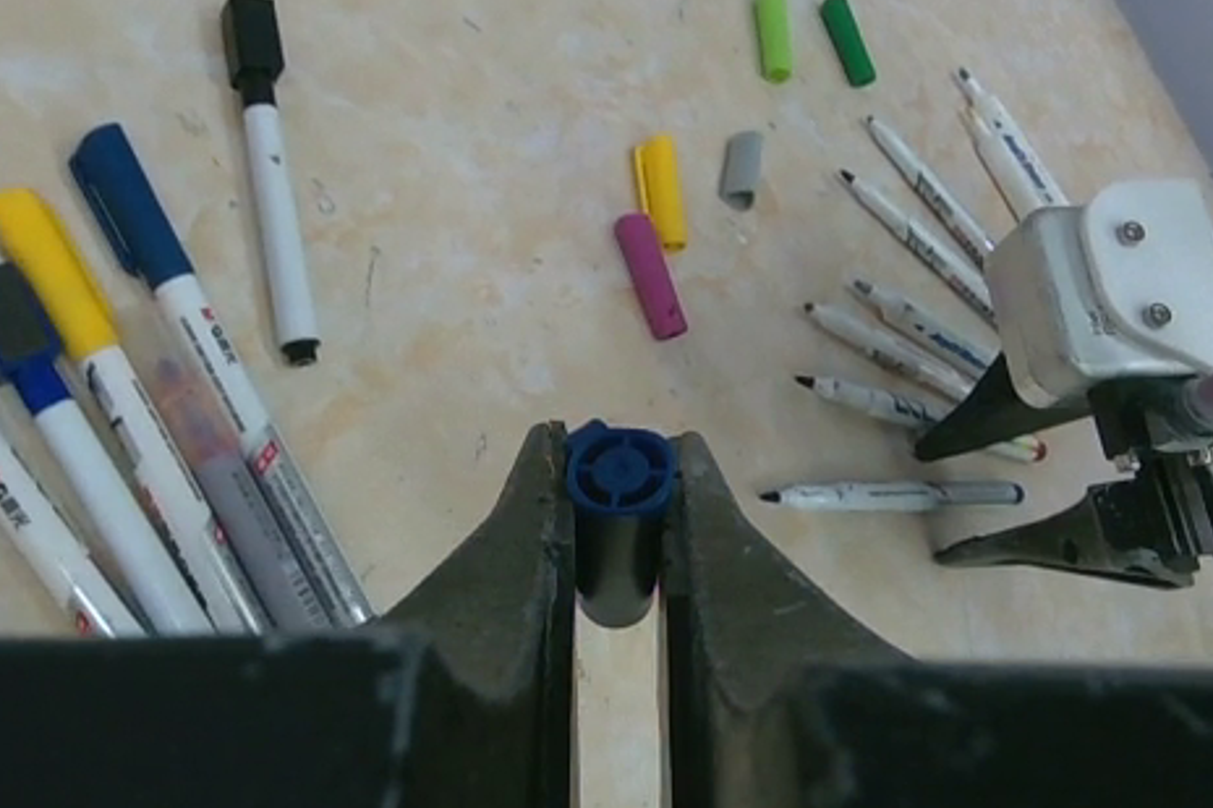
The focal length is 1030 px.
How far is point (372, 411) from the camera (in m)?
0.267
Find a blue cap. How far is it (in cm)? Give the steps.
Pixel: (105, 168)
Edges: (89, 135), (164, 282)
Size in the image = √((164 − 89)² + (282 − 135)²) = 165 px
Physical size ≈ 4.0 cm
Distance = focal length × physical size ÷ size in the image = 1030 × 4.0 ÷ 165 = 25.0 cm
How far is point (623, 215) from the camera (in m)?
0.334
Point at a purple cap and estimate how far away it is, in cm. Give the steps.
Pixel: (641, 247)
Edges: (629, 216), (673, 336)
Size in the image = √((673 − 629)² + (336 − 216)²) = 128 px
Physical size ≈ 4.2 cm
Distance = focal length × physical size ÷ size in the image = 1030 × 4.2 ÷ 128 = 33.8 cm
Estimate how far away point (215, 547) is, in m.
0.224
